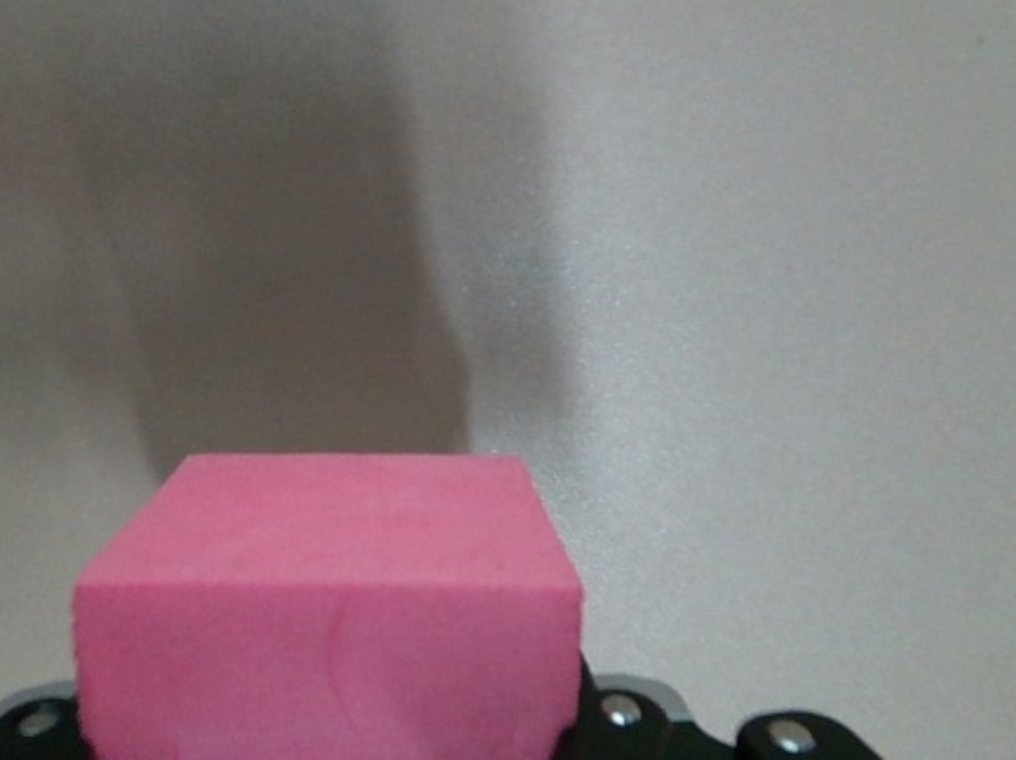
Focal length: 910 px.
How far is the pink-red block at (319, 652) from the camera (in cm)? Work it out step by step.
Actual size ≈ 5.9 cm
Edges: (78, 652), (578, 652)
Size in pixels = 578 − 78 = 500 px
Depth = focal length × actual size / size in pixels = 910 × 5.9 / 500 = 10.7 cm
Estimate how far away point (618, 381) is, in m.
0.202
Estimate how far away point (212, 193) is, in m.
0.197
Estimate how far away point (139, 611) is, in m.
0.106
